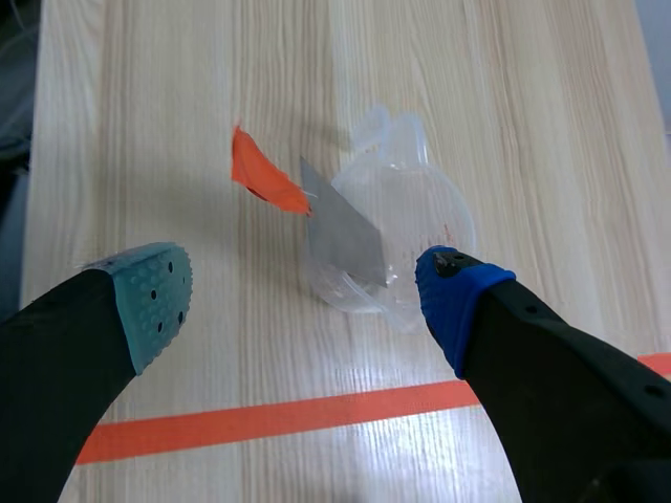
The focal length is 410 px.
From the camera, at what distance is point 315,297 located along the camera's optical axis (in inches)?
11.53

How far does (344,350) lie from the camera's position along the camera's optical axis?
11.48 inches

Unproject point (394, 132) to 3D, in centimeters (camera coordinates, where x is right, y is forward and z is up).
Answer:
(3.4, 26.3, 7.5)

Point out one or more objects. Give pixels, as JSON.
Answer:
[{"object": "clear cup", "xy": [393, 241]}]

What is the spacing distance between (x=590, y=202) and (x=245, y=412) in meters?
0.37

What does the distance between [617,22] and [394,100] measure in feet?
1.08

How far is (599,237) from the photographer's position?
395mm

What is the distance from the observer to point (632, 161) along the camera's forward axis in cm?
43.2

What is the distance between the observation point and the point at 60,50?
26.9 cm

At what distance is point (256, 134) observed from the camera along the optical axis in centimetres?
30.2

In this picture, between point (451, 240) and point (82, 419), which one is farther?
point (451, 240)

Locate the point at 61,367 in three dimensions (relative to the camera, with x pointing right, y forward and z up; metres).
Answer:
(-0.055, 0.080, -0.023)

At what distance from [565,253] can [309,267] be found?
0.801ft

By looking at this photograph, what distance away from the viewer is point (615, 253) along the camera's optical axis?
39.8 centimetres

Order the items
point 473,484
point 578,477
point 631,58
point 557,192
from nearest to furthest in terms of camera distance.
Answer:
point 578,477 < point 473,484 < point 557,192 < point 631,58

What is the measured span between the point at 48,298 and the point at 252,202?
0.21 metres

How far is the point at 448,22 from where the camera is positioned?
38.4cm

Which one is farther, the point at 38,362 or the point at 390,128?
the point at 390,128
